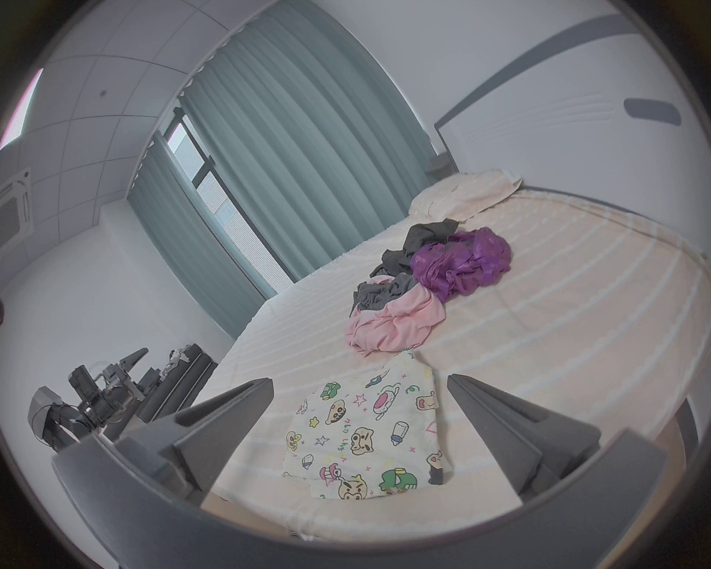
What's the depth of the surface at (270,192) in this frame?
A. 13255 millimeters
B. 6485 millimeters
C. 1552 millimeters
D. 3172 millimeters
C
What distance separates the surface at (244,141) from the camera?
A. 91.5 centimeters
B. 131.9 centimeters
B
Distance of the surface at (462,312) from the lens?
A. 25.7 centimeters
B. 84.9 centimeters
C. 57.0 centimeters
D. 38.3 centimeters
D
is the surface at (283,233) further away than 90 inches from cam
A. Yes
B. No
B
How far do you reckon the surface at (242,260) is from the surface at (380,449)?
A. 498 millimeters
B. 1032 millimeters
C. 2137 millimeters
C
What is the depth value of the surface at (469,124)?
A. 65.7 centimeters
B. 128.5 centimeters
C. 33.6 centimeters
A
